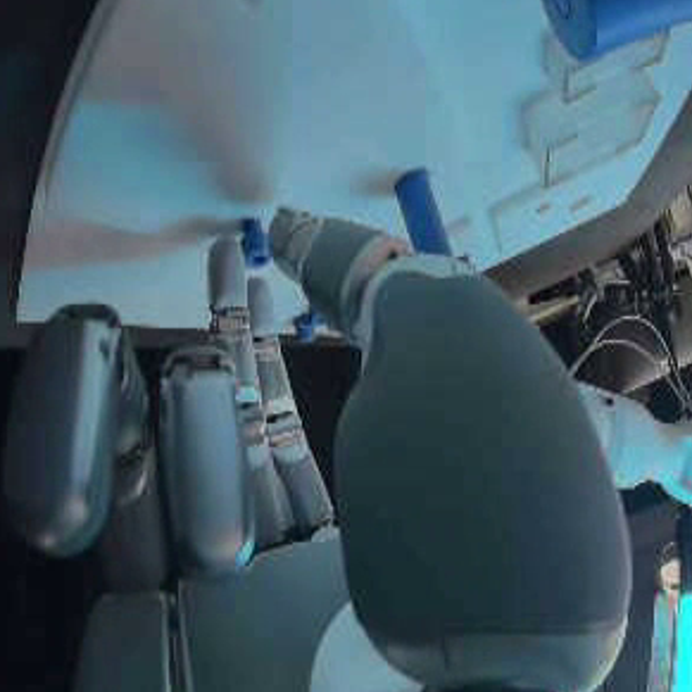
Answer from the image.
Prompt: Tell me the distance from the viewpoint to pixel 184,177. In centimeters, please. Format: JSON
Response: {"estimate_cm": 10.5}

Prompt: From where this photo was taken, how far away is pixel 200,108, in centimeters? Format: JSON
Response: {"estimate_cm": 8.3}

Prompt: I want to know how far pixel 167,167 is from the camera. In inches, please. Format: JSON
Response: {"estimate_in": 3.8}

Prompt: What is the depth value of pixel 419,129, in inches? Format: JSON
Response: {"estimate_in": 4.9}

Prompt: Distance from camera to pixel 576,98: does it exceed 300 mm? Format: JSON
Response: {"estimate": false}

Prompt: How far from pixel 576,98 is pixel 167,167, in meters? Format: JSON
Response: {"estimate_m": 0.169}

